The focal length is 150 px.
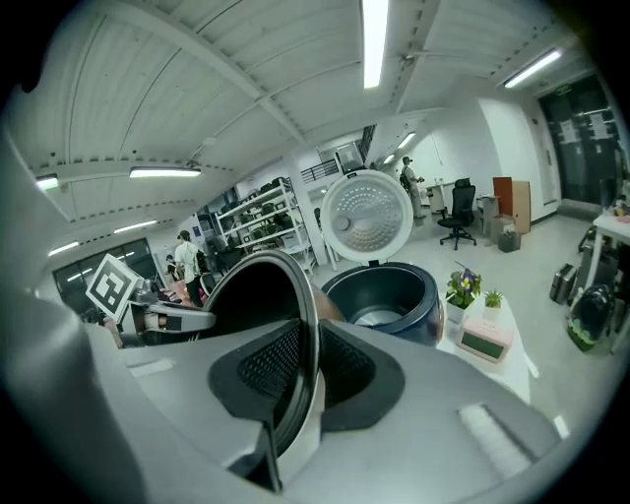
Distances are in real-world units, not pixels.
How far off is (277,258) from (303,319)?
0.199ft

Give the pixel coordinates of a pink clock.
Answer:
[487, 340]

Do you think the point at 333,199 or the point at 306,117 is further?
the point at 306,117

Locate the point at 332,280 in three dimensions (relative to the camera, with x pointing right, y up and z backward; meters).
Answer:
(0.058, -0.094, -0.424)

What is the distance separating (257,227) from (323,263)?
1.782 meters

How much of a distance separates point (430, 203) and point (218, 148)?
5.032 m

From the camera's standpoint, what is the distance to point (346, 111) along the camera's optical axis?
224.7 centimetres

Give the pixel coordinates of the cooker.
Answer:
(384, 296)

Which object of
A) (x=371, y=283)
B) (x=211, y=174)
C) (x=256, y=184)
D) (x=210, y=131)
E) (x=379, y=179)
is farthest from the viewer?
(x=256, y=184)

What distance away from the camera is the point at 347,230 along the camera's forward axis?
450 mm

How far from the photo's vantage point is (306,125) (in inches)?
96.94

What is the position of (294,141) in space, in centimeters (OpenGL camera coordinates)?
(-37.5, 231.4, -283.1)

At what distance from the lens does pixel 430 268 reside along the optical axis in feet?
5.856

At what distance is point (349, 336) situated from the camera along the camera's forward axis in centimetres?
7.9

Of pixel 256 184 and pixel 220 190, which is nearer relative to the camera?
pixel 220 190

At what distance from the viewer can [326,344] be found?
0.307 ft

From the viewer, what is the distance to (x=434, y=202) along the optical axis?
3.136 meters

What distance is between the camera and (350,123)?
2.462 meters

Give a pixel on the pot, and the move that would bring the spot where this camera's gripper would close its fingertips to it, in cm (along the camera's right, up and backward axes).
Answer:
(257, 296), offset (-6.0, -0.7, -6.5)

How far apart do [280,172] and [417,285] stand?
13.978 feet
